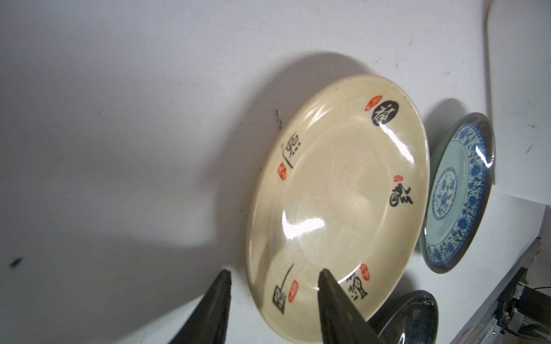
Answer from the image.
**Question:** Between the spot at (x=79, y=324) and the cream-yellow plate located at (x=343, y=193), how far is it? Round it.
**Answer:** approximately 14 cm

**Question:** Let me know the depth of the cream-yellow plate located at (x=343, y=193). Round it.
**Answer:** approximately 13 cm

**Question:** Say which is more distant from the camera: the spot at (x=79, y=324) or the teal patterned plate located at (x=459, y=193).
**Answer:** the teal patterned plate located at (x=459, y=193)

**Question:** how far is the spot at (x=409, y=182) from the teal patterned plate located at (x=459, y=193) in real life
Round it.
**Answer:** approximately 14 cm

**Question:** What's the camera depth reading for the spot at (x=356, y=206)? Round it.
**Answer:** approximately 14 cm

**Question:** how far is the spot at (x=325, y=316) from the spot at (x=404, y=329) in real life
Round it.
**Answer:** approximately 19 cm

